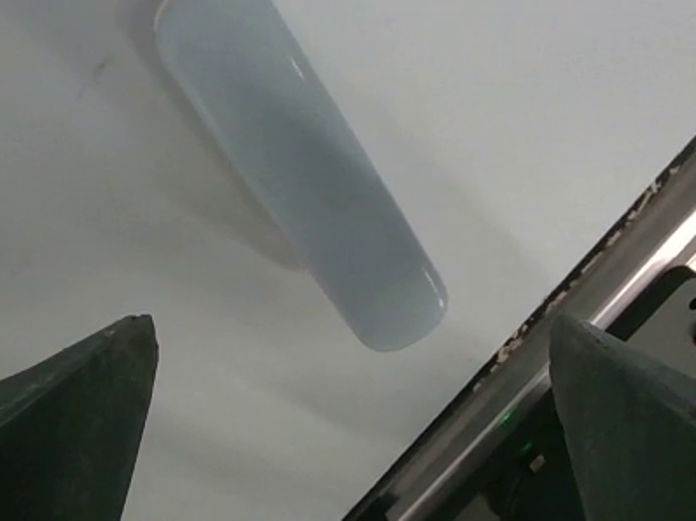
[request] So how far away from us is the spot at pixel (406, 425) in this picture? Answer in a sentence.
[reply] In camera coordinates, the spot at pixel (406, 425) has a depth of 27.5 centimeters.
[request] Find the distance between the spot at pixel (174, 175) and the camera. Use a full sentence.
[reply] The camera's distance to the spot at pixel (174, 175) comes out to 20.0 centimeters.
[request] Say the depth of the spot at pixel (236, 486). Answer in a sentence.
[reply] The z-distance from the camera to the spot at pixel (236, 486) is 26.3 centimeters.
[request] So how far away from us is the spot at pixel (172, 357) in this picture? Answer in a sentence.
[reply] Measured from the camera, the spot at pixel (172, 357) is 22.9 centimeters away.
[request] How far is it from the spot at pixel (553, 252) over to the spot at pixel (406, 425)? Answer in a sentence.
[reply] The straight-line distance between the spot at pixel (553, 252) and the spot at pixel (406, 425) is 9.0 centimeters.
